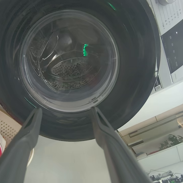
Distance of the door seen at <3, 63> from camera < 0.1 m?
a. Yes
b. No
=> b
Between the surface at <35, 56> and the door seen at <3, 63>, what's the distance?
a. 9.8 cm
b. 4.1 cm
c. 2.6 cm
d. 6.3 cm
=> a
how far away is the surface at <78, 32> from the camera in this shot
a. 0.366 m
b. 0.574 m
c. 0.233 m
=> a
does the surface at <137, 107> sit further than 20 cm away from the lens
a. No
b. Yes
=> b
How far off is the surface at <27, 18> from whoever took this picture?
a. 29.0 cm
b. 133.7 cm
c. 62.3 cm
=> a
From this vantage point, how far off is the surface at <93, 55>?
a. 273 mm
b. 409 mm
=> b
